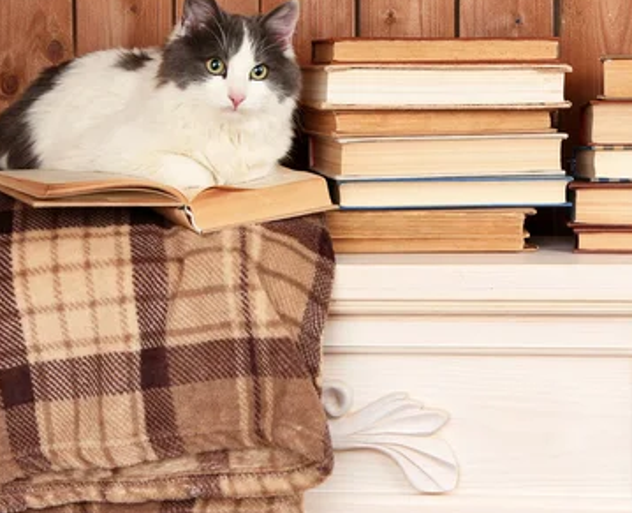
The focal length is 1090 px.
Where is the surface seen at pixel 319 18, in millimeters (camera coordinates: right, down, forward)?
(4, -294, 1328)

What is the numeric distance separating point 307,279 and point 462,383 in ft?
0.62

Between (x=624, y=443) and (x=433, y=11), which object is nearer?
(x=624, y=443)

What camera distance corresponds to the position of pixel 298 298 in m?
1.02

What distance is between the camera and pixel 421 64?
1116mm

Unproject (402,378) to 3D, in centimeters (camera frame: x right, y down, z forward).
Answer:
(9, 12, 108)

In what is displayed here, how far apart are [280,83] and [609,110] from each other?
1.14ft

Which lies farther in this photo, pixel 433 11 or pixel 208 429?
pixel 433 11

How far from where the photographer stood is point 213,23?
1125 mm

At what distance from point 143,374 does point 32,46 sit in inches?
22.2

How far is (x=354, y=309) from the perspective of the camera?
1064 millimetres

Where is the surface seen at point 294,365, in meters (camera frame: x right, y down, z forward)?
(-0.02, 0.10, 0.98)

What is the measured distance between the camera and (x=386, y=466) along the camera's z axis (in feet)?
3.57

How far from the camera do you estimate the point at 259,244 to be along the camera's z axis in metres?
1.01

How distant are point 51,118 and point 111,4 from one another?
0.75ft

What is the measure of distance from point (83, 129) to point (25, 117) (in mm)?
92

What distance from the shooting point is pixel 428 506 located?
1.08 metres

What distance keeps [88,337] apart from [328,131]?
1.14 feet

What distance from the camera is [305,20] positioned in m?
1.33

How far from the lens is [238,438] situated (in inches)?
38.9
